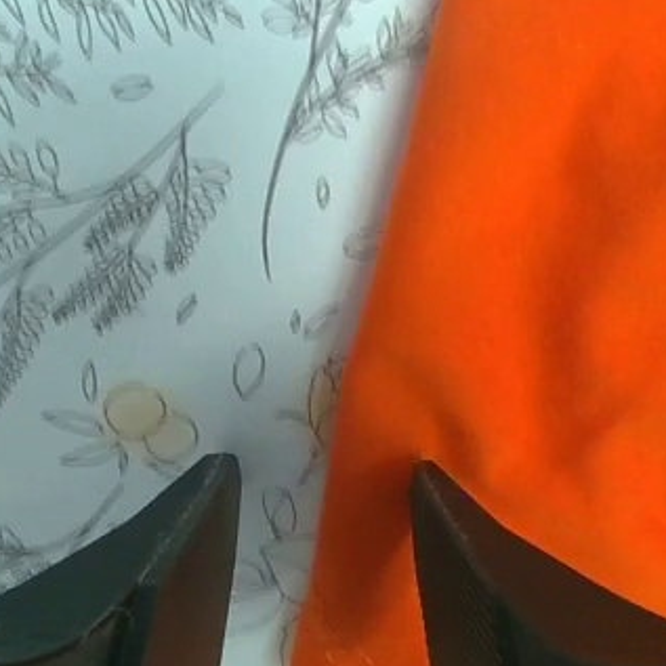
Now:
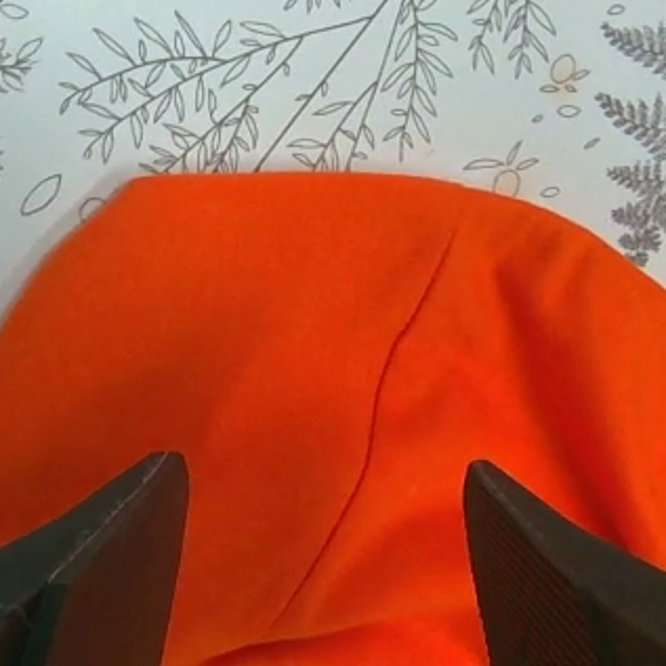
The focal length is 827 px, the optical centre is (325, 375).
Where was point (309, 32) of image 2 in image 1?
out of view
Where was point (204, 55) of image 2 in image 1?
out of view
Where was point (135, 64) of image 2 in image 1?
out of view
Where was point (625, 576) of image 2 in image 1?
on the gripper
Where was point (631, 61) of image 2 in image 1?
out of view
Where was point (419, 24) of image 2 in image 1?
out of view
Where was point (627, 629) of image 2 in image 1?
on the gripper
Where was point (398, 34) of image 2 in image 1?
out of view
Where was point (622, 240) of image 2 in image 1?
out of view
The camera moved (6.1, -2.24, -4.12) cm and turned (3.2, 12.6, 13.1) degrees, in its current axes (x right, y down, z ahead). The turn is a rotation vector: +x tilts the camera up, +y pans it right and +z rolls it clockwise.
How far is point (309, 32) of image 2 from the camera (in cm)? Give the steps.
Same point in image 1: out of view, so can't triangulate
Depth by eye ≈ 18.9 cm
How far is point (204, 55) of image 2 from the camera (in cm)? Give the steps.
Same point in image 1: out of view, so can't triangulate
Depth by eye ≈ 18.1 cm
